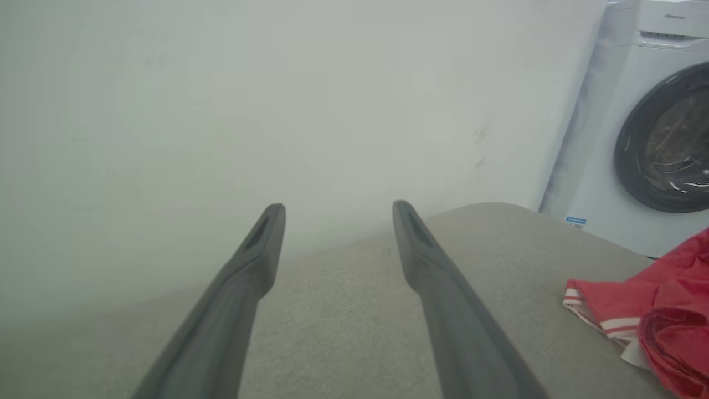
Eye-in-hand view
### What is the direct line distance between the point at x=499, y=91 and the point at x=625, y=318? [metres] A rough figure will do.
0.62 metres

### Depth check: is the pale wall at x=221, y=111 in front of the point at x=371, y=331 from the camera's point of view? Write 1 for yes and 0 for no.
0

### Quick check: how far is the point at x=61, y=45 from the pale wall at x=221, y=111? [metres] A rough figure will do.
0.19 metres

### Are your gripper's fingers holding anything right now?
No, there is nothing between the fingers.

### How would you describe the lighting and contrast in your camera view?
The lighting is soft and even, and the picture looks slightly hazy with low contrast.

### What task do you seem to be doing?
Probably loading or unloading laundry

